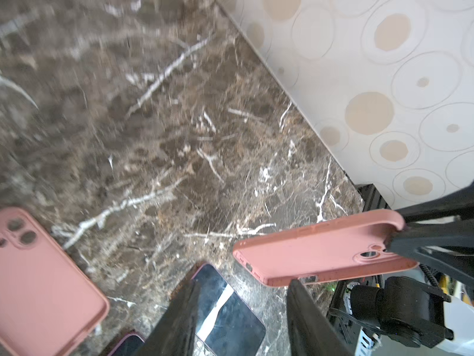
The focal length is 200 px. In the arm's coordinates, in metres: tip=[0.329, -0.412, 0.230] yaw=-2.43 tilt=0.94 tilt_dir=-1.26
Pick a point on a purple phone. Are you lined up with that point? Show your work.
Purple phone: pixel (231, 330)
Where the gripper would land if lowered vertically: (165, 273)
Offset right in the image ≈ 0.101 m
Offset up in the image ≈ -0.074 m
Image right, in the arm's axes = (cos(yaw), sin(yaw)) = (cos(-2.43), sin(-2.43)) = (-0.757, -0.653)
Image up, in the arm's axes = (-sin(yaw), cos(yaw)) = (0.653, -0.757)
Move = offset right × image right + offset up × image up = 0.101 × (-0.757, -0.653) + (-0.074) × (0.653, -0.757) = (-0.125, -0.010) m
Goal = tip + move = (0.329, -0.412) + (-0.125, -0.010) = (0.204, -0.422) m
Distance to move = √((-0.125)² + (-0.010)²) = 0.125 m
Lined up (within 0.02 m)? 0.125 ≥ 0.02, so no
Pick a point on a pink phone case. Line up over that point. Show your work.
Pink phone case: pixel (28, 293)
Where the gripper would land if lowered vertically: (165, 273)
Offset right in the image ≈ -0.134 m
Offset up in the image ≈ -0.013 m
Image right, in the arm's axes = (cos(yaw), sin(yaw)) = (cos(-2.43), sin(-2.43)) = (-0.757, -0.653)
Image up, in the arm's axes = (-sin(yaw), cos(yaw)) = (0.653, -0.757)
Move = offset right × image right + offset up × image up = -0.134 × (-0.757, -0.653) + (-0.013) × (0.653, -0.757) = (0.093, 0.097) m
Goal = tip + move = (0.329, -0.412) + (0.093, 0.097) = (0.422, -0.315) m
Distance to move = √(0.093² + 0.097²) = 0.134 m
Lined up to begin with (within 0.02 m)? 0.134 ≥ 0.02, so no
